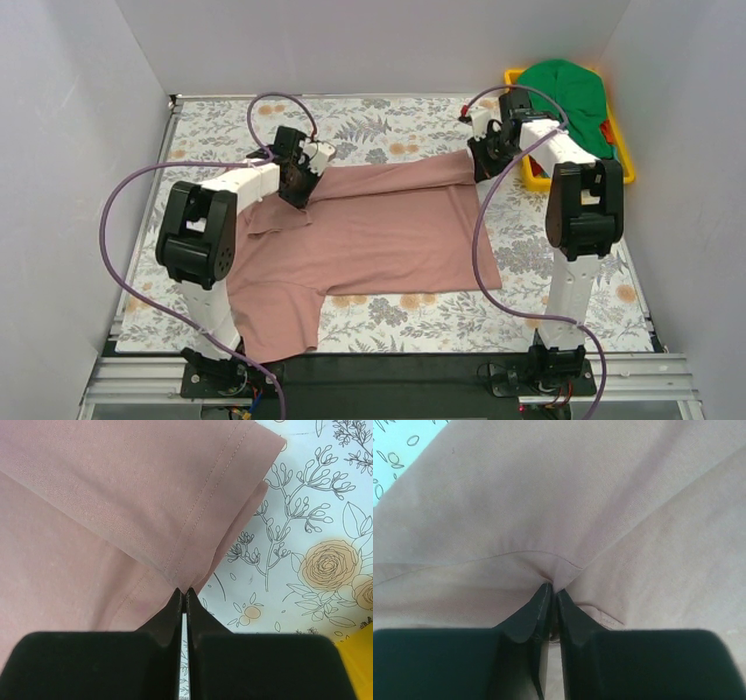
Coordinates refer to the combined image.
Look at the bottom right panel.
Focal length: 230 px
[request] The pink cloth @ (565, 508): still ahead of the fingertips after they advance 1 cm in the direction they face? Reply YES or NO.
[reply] YES
